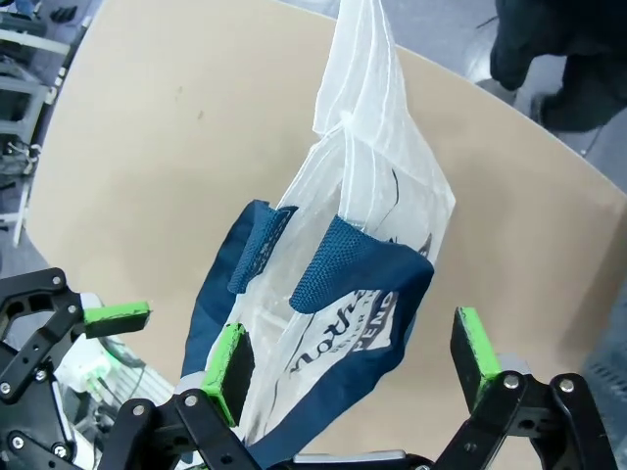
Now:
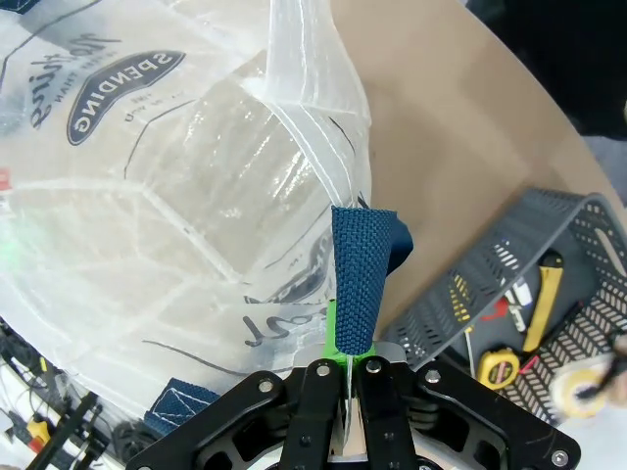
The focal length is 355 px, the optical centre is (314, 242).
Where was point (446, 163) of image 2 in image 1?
[495, 257]
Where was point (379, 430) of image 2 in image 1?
on the gripper
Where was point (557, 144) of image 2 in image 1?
[601, 208]
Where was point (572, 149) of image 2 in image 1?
[616, 208]
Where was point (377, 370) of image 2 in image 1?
on the gripper
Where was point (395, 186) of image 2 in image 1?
[451, 288]
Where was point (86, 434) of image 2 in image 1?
out of view
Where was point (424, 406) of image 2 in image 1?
on the gripper
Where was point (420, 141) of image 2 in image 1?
[468, 242]
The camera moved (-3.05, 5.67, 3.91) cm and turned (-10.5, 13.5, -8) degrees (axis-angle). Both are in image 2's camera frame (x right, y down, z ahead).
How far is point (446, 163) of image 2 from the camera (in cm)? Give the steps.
In image 1: (495, 257)
Lens distortion: too large to triangulate
Estimated depth ~ 37.8 cm
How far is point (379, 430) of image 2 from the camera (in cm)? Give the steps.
In image 1: it moves with the camera, so can't triangulate
Estimated depth ~ 7.6 cm
